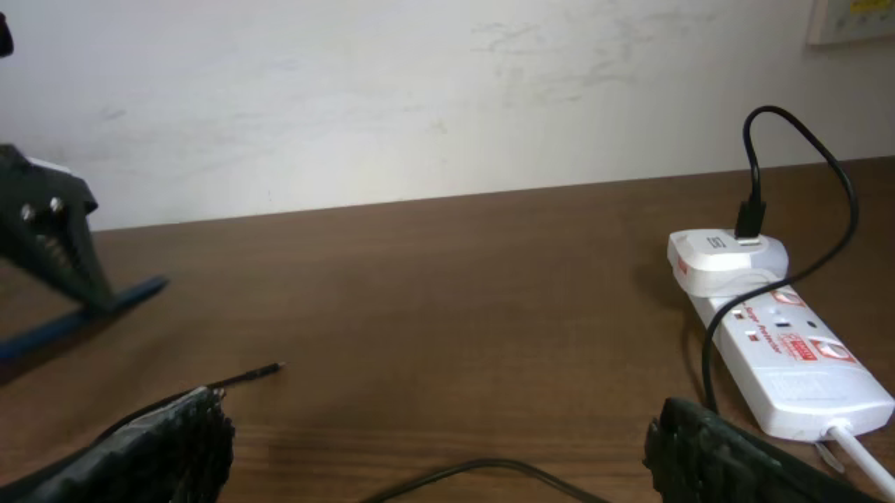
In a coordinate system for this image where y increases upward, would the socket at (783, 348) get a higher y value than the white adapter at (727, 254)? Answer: no
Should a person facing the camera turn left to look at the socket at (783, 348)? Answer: yes
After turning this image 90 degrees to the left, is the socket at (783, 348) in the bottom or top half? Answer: top
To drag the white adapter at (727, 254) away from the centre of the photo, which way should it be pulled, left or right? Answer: right
